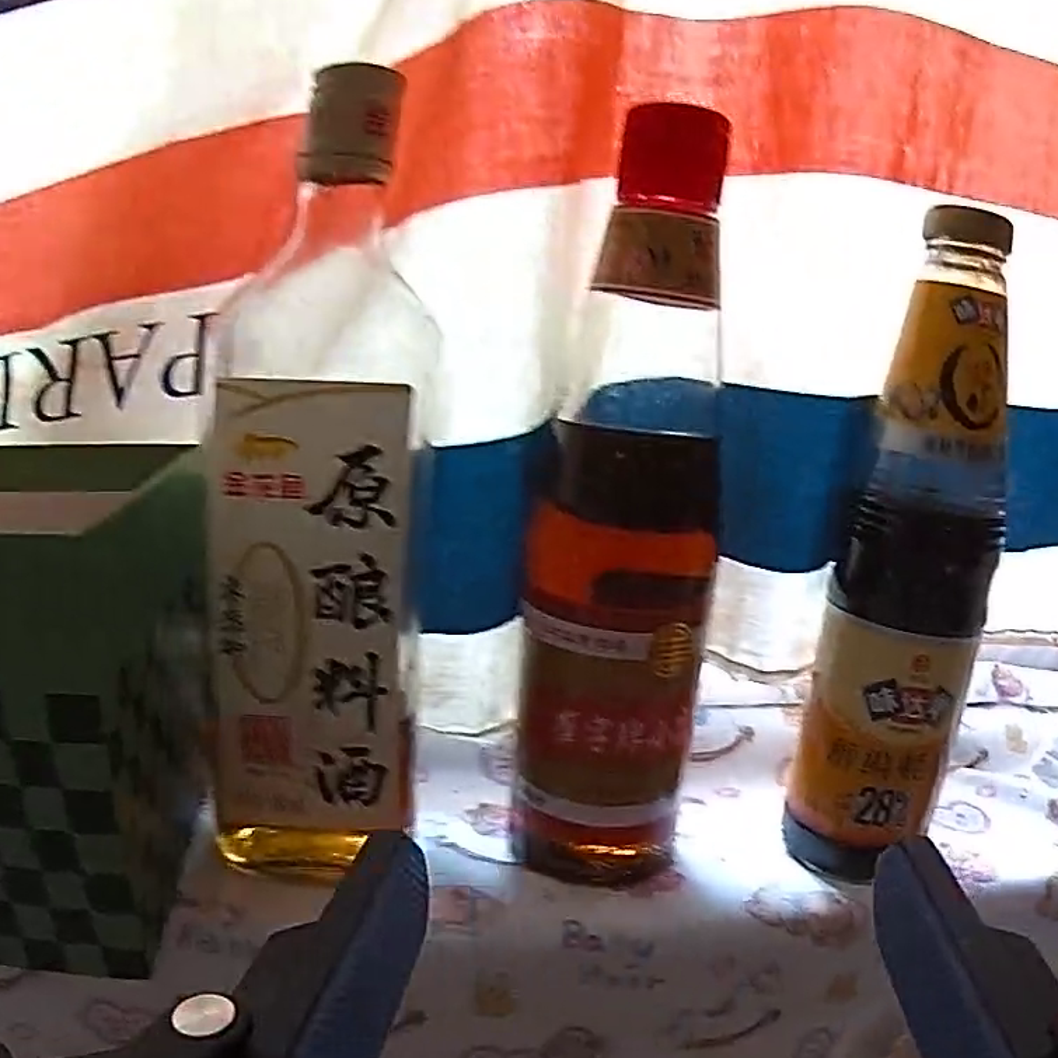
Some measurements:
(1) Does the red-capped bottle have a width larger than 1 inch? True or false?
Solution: true
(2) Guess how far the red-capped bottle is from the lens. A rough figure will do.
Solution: 10 inches
